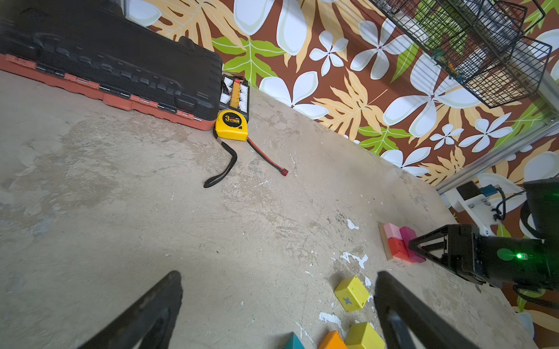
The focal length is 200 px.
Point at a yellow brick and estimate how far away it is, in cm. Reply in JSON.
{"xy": [352, 293], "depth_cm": 26.3}
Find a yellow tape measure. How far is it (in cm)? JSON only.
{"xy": [231, 128], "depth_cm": 34.9}
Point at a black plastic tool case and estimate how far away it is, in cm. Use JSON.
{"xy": [78, 38], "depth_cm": 25.0}
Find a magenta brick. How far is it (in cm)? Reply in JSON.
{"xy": [408, 233], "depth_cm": 39.4}
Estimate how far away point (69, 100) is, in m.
0.258
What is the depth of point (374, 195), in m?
0.513
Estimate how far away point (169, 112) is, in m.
0.301
